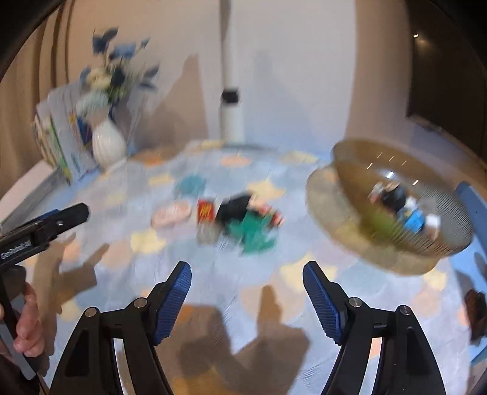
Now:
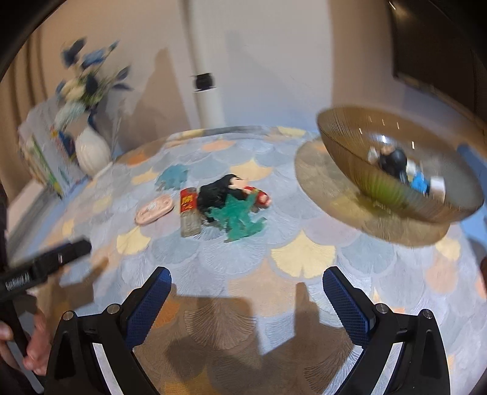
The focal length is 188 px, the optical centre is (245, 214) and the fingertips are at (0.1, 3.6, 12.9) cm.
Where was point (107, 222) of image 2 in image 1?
[121, 218]
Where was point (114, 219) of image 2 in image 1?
[128, 216]
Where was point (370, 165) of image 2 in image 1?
[373, 198]
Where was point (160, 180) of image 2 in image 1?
[178, 186]
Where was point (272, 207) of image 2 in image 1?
[283, 227]
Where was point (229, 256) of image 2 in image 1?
[242, 268]
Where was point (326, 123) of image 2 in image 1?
[340, 155]
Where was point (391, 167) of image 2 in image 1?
[392, 203]
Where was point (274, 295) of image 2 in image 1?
[280, 306]
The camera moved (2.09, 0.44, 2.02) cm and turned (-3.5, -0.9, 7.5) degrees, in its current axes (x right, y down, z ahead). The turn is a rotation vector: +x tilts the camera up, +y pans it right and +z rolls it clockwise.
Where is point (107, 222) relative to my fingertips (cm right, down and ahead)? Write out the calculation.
Same point in image 1: (121, 218)
Lens distortion: too large to triangulate
Depth by eye ≈ 22.5 cm
Right of the camera ≈ -20.5 cm
Down from the camera ≈ 1.1 cm
From the fingertips = (right, down, depth) - fingertips = (-20.5, 1.1, 22.5) - (0.1, 3.6, 12.9) = (-20.6, -2.5, 9.6) cm
Between the fingers? no
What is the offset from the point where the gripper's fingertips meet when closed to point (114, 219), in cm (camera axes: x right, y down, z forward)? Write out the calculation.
Same point in image 1: (128, 216)
Lens distortion: too large to triangulate
Depth by eye ≈ 22.8 cm
Right of the camera ≈ -19.3 cm
Down from the camera ≈ 0.6 cm
From the fingertips = (right, down, depth) - fingertips = (-19.3, 0.6, 22.8) - (0.1, 3.6, 12.9) = (-19.4, -3.0, 9.9) cm
Between the fingers? no
